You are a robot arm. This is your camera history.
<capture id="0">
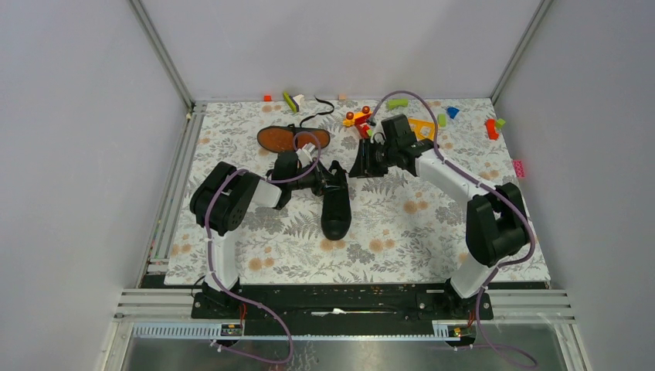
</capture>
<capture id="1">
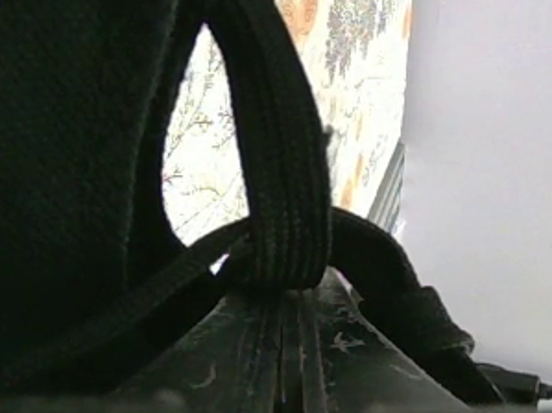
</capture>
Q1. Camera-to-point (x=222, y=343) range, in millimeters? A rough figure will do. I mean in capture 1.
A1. Estimated at 96 mm.

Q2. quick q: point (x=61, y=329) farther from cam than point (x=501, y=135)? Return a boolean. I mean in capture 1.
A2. False

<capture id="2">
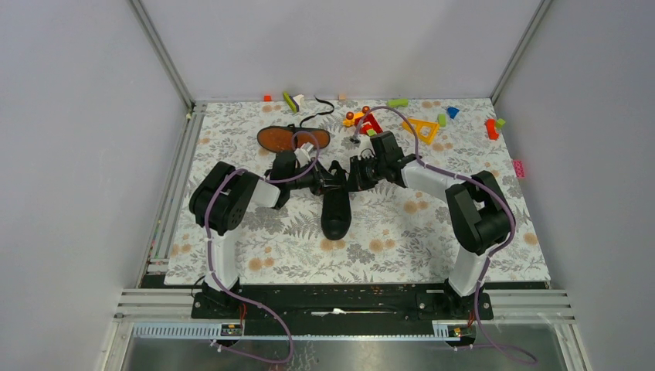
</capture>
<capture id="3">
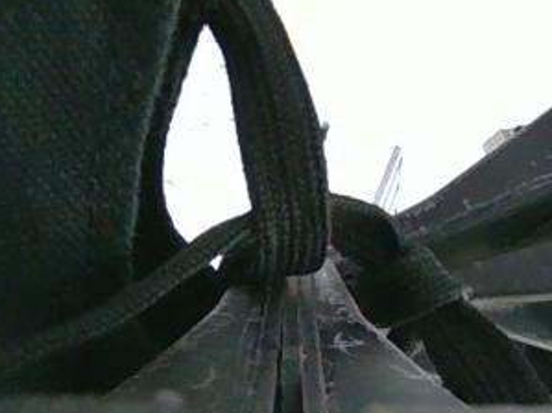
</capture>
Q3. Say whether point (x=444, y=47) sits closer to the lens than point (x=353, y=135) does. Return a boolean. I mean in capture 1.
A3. False

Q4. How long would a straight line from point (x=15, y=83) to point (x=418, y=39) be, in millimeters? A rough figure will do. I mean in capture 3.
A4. Close to 692 mm.

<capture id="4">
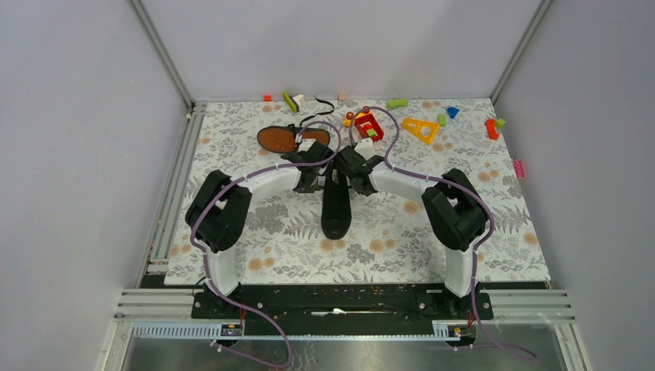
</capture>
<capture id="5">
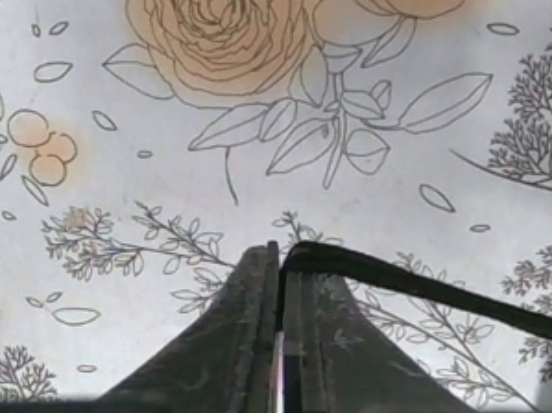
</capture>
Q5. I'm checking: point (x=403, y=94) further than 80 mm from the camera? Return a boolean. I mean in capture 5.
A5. True

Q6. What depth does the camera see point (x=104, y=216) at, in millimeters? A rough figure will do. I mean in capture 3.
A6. Looks like 92 mm.

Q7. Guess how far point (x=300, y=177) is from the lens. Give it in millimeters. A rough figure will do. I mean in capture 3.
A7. Maybe 111 mm.

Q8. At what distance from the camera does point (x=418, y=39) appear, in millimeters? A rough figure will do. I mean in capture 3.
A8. It's about 740 mm away.

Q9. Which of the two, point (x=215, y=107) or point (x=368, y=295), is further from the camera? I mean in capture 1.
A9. I think point (x=215, y=107).

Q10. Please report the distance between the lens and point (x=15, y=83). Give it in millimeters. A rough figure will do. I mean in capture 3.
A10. Its depth is about 84 mm.

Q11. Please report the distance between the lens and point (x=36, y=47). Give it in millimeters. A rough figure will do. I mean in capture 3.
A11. Maybe 82 mm.

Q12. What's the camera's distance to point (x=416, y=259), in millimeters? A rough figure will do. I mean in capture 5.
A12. Roughly 171 mm from the viewpoint.

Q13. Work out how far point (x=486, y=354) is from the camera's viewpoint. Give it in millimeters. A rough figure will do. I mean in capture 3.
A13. About 138 mm from the camera.

